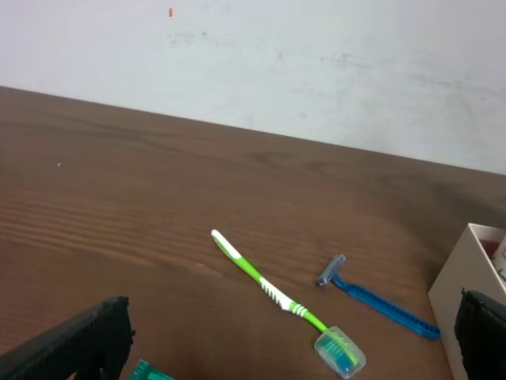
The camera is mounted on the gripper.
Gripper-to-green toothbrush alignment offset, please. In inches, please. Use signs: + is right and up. [1.6, -6.0]
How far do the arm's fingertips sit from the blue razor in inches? 9.9
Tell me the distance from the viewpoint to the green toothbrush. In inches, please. 10.2
